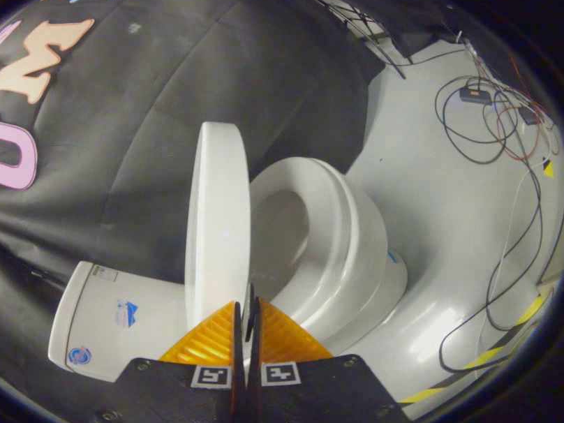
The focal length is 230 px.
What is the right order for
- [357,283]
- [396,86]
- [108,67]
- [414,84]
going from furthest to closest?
[396,86] → [414,84] → [108,67] → [357,283]

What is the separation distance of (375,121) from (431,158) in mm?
328

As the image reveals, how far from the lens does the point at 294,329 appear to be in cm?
10.4

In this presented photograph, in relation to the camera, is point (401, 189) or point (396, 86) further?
point (396, 86)

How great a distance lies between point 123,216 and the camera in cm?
63.6

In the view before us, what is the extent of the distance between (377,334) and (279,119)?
0.76 metres

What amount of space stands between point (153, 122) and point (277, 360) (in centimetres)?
67.8

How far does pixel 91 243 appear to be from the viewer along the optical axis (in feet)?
2.03

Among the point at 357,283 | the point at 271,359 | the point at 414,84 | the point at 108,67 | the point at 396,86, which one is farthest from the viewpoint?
the point at 396,86

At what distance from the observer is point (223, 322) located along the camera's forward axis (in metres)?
0.11

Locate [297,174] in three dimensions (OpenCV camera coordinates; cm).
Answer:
(2.4, -6.3, 33.6)

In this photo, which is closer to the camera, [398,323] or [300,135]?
[398,323]

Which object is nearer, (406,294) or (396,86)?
(406,294)

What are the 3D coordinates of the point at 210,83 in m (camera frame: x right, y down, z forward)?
(-0.181, -0.412, 0.519)

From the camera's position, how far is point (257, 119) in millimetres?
623

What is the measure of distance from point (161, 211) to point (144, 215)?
0.06 m

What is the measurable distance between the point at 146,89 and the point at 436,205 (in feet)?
2.84

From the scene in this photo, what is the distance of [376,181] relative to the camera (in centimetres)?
72.6

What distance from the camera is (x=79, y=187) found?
519 millimetres

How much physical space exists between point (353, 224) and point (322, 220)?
40 millimetres

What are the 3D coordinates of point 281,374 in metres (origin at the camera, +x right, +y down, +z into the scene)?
(0.003, 0.068, 0.064)

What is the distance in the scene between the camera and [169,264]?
0.80 metres

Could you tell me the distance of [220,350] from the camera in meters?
0.08
